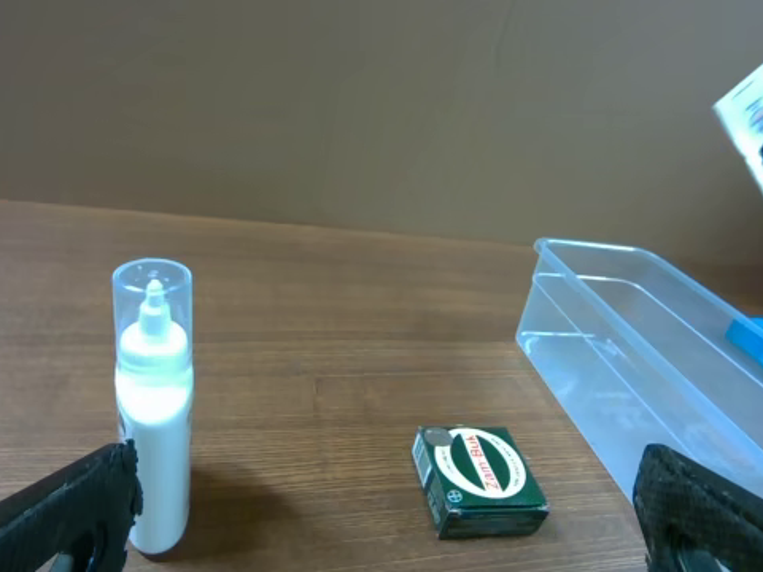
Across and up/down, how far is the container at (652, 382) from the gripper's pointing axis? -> To center the container at (652, 382) on the tool axis, the gripper moves 165 millimeters to the right and 124 millimeters down.
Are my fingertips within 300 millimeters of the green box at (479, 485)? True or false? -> True.
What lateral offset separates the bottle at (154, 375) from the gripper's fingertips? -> It comes to 91 millimeters to the left.
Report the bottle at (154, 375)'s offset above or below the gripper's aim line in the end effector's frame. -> For the arm to point straight at the bottle at (154, 375), its up/down shift in the gripper's own frame is 46 millimeters down.
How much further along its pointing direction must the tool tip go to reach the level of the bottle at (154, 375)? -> It's 93 millimeters.
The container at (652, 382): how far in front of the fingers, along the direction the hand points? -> Around 194 millimeters to go.
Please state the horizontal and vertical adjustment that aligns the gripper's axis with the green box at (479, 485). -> Go 50 millimeters to the right and 157 millimeters down.
